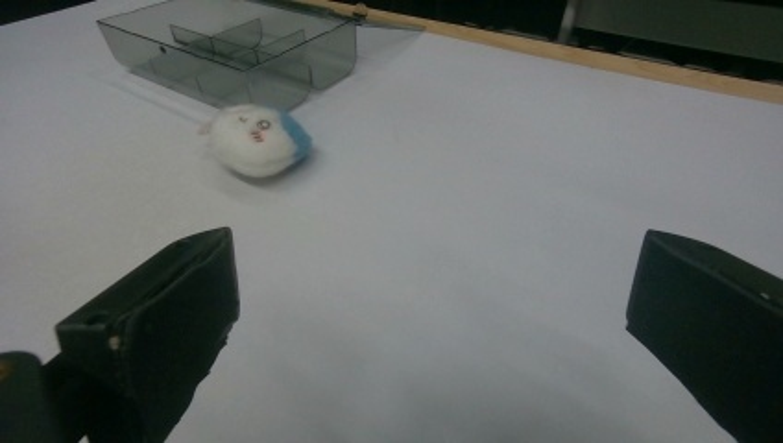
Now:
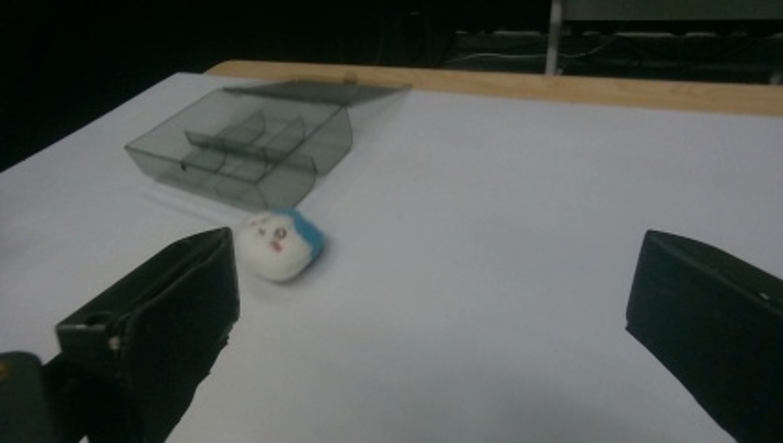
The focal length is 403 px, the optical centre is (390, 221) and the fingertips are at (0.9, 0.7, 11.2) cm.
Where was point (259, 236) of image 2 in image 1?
[239, 123]
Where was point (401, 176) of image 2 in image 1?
[403, 104]
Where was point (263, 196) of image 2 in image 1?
[250, 96]
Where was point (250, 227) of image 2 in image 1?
[229, 115]
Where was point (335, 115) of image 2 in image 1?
[341, 26]
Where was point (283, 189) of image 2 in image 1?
[274, 96]
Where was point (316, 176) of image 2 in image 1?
[311, 91]
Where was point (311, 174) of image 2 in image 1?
[305, 88]
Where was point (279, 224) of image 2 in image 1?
[264, 116]
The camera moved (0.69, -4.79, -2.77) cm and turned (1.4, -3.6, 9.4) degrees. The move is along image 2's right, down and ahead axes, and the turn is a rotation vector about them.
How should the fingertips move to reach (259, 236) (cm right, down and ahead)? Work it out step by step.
In image 1: (239, 123)
Lens distortion: small
Corrected for the turn = (239, 123) rotated by (-1.4, 3.6, -9.4) degrees = (255, 159)
Disparity in y = 159 − 236 = -77 px
Pixels from centre = 159 − 221 = -62 px
Depth = (focal length × move down − pixels from centre × move ahead) / disparity = (403 × (-4.79) − (-62) × (-2.77)) / (-77) = (-1930.37 − 171.74) / (-77) = -2102.11 / (-77) = 27.3 cm
Right of the camera = (x − centre x) × depth / focal length = (259 − 390) × 27.3 / 403 = -8.9 cm
Down from the camera = (y − centre y) × depth / focal length = (236 − 221) × 27.3 / 403 = 1.0 cm
Offset = (right, down, depth) − fingertips = (-8.9, 1.0, 27.3) − (0.9, 0.7, 11.2) = (-9.8, 0.3, 16.1) cm
Between the fingers? no
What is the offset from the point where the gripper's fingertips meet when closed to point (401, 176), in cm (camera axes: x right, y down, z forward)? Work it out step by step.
In image 1: (403, 104)
Lens distortion: small
Corrected for the turn = (403, 104) rotated by (-1.4, 3.6, -9.4) degrees = (410, 112)
Disparity in y = 112 − 176 = -64 px
Pixels from centre = 112 − 221 = -109 px
Depth = (focal length × move down − pixels from centre × move ahead) / disparity = (403 × (-4.79) − (-109) × (-2.77)) / (-64) = (-1930.37 − 301.93) / (-64) = -2232.3 / (-64) = 34.9 cm
Right of the camera = (x − centre x) × depth / focal length = (401 − 390) × 34.9 / 403 = 1.0 cm
Down from the camera = (y − centre y) × depth / focal length = (176 − 221) × 34.9 / 403 = -3.9 cm
Offset = (right, down, depth) − fingertips = (1.0, -3.9, 34.9) − (0.9, 0.7, 11.2) = (0.1, -4.6, 23.7) cm
Between the fingers? no
